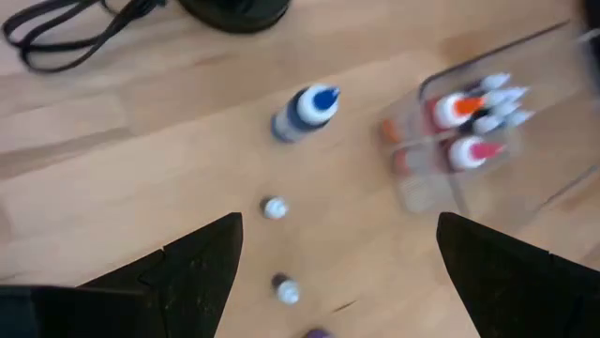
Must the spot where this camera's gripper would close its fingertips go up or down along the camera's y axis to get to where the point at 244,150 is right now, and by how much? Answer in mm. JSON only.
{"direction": "up", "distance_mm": 40}

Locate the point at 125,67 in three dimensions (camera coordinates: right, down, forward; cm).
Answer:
(-15.8, -9.3, 26.7)

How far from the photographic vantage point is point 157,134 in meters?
0.274

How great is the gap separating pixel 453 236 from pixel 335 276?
0.258 meters

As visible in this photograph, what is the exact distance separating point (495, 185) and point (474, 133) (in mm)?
77

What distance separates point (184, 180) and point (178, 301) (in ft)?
0.764

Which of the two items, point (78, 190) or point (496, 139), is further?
point (496, 139)

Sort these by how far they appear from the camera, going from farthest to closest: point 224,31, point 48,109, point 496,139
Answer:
point 496,139
point 224,31
point 48,109

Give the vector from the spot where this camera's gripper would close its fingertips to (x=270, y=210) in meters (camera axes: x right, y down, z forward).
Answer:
(-0.039, 0.016, 0.164)

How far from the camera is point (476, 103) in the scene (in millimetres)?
262

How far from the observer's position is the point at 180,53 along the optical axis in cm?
28.4

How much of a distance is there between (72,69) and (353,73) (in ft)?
0.888

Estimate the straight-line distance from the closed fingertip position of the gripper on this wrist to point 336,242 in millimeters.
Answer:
226

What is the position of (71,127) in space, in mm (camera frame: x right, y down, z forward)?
(-193, -38, 251)

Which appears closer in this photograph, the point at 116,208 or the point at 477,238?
the point at 477,238

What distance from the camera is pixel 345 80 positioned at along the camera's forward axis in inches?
13.48

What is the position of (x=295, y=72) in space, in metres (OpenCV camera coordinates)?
(-0.007, -0.106, 0.322)

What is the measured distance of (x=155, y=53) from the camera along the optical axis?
0.906ft

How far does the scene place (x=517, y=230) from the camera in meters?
0.420

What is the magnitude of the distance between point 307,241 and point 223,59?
7.92 inches

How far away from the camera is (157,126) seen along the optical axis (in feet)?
0.899

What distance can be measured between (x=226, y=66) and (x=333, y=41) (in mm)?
124

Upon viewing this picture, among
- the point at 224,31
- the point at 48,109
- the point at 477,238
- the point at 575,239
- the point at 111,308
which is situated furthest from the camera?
the point at 575,239

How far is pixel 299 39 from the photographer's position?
326 millimetres

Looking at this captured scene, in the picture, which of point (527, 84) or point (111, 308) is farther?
point (527, 84)

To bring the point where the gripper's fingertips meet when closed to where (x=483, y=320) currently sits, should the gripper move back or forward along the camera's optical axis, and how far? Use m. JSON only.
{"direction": "back", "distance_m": 0.037}

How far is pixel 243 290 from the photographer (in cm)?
29.2
